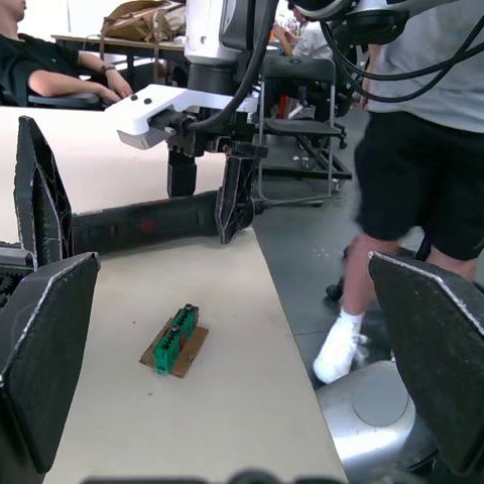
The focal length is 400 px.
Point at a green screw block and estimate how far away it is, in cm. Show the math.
Location: (168, 347)
Edges: (156, 369), (193, 305)
Size in the image = √((193 − 156)² + (369 − 305)²) = 74 px
Real size ≈ 4.5 cm
Distance = focal length × real size ÷ size in the image = 400 × 4.5 ÷ 74 = 24.3 cm
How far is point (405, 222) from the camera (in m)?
0.891
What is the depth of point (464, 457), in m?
0.066
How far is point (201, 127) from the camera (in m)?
0.280
